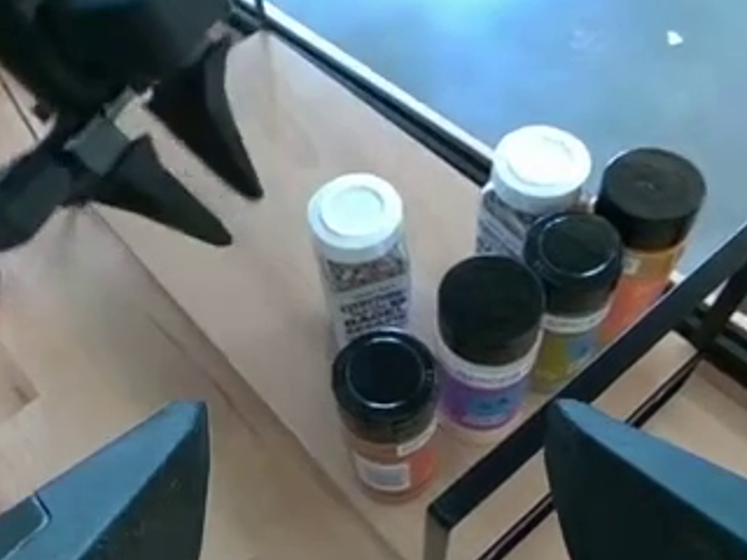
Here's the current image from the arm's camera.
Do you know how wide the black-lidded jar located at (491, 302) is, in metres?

0.039 metres, roughly.

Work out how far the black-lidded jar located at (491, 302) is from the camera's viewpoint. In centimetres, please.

Roughly 31.8 centimetres.

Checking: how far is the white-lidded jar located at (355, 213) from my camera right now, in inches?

About 11.7 inches.

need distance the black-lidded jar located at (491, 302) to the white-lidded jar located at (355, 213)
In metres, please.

The distance is about 0.071 metres.

